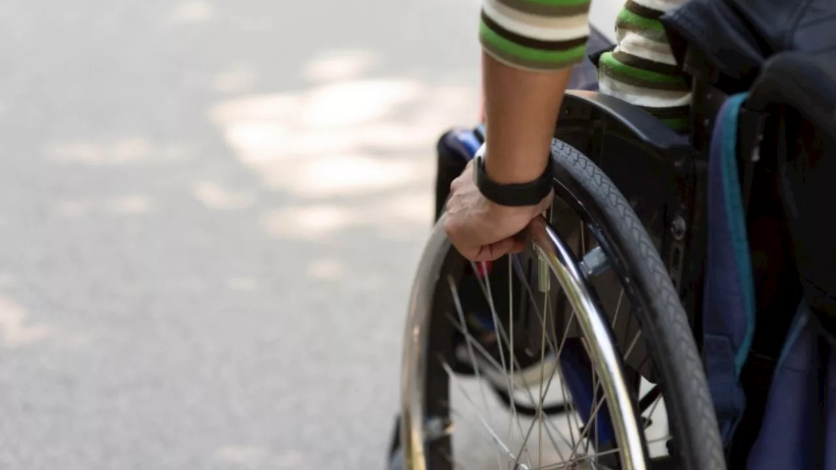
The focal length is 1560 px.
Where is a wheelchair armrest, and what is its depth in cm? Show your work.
Position in the image: (620, 117)
Opposite edges: (563, 100), (689, 142)
Size in pixels = sqrt((689 - 563)^2 + (142 - 100)^2) = 133 px
Real size: about 11.7 cm
Distance = focal length * real size / size in pixels = 1560 * 11.7 / 133 = 137.2 cm
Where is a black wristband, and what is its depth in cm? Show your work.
Position in the image: (513, 189)
Opposite edges: (475, 184), (550, 190)
Size in pixels = sqrt((550 - 475)^2 + (190 - 184)^2) = 75 px
Real size: about 6.4 cm
Distance = focal length * real size / size in pixels = 1560 * 6.4 / 75 = 133.1 cm
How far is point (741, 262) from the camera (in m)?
1.292
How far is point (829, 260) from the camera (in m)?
1.225
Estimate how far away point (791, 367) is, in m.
1.296
